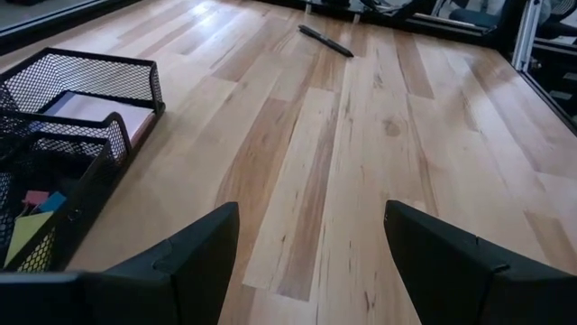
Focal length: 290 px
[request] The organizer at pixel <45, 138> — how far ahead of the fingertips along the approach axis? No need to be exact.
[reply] 12 centimeters.
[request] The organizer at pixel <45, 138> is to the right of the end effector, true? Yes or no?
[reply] No.
